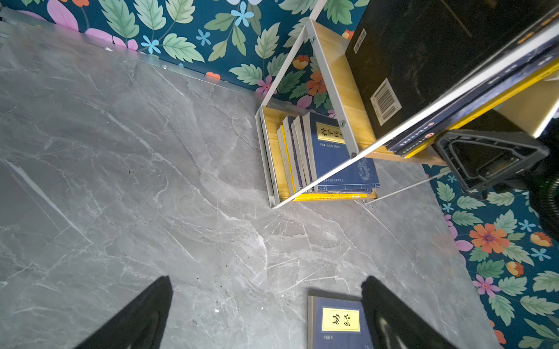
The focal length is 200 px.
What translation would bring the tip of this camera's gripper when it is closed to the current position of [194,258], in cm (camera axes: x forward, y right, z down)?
(19.0, -10.7, 6.0)

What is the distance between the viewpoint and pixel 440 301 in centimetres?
50.6

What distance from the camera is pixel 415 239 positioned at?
1.827 feet

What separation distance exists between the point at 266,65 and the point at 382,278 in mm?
524

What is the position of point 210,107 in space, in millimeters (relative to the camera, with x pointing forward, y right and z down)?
(400, -117, -132)

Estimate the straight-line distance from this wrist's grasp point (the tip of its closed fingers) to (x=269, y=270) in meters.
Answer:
0.254

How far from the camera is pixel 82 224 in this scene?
0.792 ft

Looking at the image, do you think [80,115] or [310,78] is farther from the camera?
[310,78]

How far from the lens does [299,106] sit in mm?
567

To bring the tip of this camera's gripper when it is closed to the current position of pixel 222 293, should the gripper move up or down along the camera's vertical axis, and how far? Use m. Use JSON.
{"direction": "down", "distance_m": 0.108}

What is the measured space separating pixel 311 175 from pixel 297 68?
27.2 cm

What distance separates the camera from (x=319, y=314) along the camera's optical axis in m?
0.321

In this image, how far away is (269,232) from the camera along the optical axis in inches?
13.92

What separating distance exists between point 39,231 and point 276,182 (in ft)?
1.020

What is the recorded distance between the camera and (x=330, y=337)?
32.3 cm

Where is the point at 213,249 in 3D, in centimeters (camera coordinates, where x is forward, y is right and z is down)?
(30.0, -8.4, 10.4)

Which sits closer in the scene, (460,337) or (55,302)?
(55,302)

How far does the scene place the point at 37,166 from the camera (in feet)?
0.795

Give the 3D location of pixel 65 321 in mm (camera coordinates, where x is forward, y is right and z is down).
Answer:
(206, -214, 143)

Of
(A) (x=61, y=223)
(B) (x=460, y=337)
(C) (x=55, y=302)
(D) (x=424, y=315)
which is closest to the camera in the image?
(C) (x=55, y=302)

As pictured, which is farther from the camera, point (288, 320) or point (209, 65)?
point (209, 65)

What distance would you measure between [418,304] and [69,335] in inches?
25.00

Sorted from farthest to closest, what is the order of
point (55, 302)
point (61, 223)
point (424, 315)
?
point (424, 315), point (61, 223), point (55, 302)

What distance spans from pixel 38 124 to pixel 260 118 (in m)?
0.337

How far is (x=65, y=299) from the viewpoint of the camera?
212mm

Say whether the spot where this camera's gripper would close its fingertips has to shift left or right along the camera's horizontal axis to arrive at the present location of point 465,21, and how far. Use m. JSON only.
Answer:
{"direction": "right", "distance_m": 0.149}

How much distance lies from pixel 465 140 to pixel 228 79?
17.25 inches
